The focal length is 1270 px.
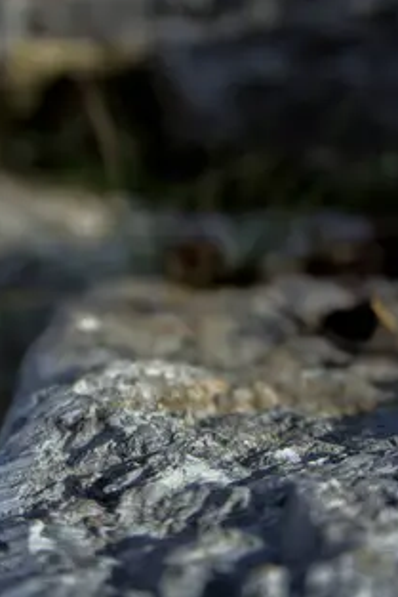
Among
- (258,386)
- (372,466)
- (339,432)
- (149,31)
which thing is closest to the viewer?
(372,466)

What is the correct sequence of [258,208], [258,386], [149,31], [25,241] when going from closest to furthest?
[258,386]
[25,241]
[258,208]
[149,31]

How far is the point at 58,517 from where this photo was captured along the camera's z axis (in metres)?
0.59

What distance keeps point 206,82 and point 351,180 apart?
589 millimetres

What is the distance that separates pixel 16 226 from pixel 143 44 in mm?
1616

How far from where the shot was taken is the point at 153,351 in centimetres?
107

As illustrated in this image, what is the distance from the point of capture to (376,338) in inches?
45.8

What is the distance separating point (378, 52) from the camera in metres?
2.88

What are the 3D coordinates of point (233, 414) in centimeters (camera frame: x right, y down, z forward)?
(2, 7, 80)

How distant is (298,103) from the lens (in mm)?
2973

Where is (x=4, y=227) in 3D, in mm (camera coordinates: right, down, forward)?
(-335, -121, 2179)

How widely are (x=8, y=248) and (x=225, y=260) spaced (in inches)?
16.0

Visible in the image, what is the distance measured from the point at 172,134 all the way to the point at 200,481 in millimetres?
2552

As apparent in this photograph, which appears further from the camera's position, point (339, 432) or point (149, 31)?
point (149, 31)

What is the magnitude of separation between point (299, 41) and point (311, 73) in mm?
110

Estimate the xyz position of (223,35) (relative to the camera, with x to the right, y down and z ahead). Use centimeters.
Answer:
(6, -67, 319)

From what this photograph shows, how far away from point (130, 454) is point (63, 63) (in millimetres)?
3010

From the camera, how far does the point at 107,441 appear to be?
706mm

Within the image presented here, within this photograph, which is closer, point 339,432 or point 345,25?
point 339,432

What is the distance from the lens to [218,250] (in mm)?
1880

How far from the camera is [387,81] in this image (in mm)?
2849

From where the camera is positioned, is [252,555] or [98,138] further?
[98,138]

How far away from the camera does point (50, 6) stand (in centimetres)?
424
